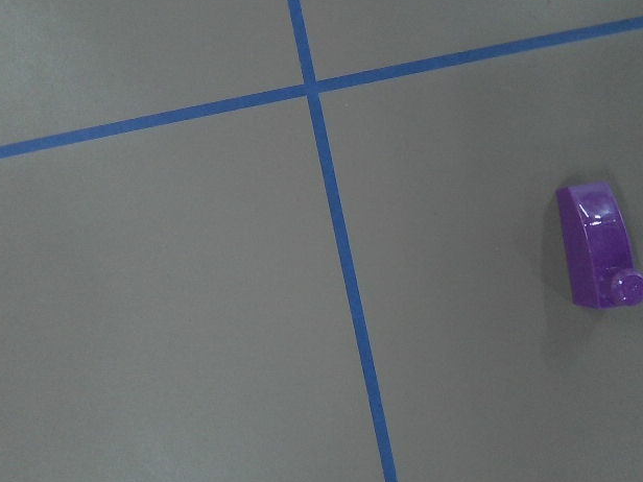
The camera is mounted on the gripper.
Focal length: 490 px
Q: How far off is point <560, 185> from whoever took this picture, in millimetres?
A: 395 mm
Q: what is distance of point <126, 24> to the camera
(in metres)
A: 0.403 m
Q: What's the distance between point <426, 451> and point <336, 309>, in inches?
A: 5.4 in
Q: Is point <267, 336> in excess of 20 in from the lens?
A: no
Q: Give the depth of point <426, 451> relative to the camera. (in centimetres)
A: 39.1 cm
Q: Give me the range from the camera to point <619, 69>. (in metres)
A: 0.395 m
